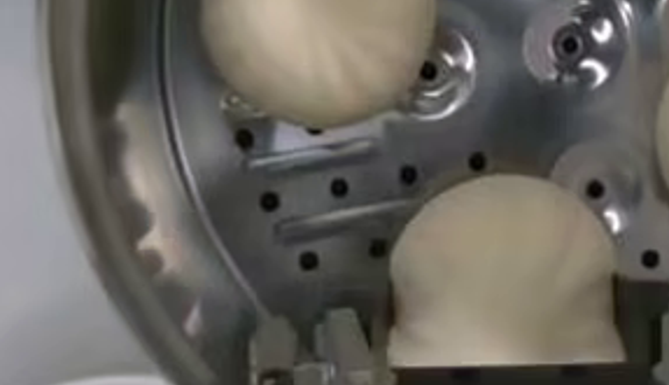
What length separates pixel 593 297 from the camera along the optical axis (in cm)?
22.5

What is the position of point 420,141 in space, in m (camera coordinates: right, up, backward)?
(0.031, 0.018, -0.270)

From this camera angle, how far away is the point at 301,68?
0.230 metres

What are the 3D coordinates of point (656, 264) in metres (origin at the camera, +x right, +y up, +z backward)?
(0.115, -0.027, -0.262)

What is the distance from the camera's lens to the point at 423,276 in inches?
9.21

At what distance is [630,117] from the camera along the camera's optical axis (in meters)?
0.255

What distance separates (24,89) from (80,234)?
0.265 m

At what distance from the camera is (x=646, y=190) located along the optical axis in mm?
257

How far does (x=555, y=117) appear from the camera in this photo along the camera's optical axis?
10.27 inches

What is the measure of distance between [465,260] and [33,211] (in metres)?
0.297

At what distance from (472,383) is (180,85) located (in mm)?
158

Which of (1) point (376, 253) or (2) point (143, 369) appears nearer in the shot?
(1) point (376, 253)

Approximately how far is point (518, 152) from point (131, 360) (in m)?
0.273

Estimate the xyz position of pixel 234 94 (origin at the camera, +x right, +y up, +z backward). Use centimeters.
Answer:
(-3.4, 3.4, -27.6)

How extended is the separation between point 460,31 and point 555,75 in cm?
3.7

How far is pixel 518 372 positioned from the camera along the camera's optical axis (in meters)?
0.162

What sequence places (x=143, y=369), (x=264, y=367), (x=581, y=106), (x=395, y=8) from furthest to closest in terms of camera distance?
(x=143, y=369) → (x=581, y=106) → (x=395, y=8) → (x=264, y=367)

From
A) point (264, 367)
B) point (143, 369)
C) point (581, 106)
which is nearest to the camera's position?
point (264, 367)

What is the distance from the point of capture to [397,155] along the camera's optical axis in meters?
0.272

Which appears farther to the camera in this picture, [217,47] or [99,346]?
[99,346]

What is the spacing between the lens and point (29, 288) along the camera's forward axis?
1.495ft

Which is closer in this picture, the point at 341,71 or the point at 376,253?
the point at 341,71
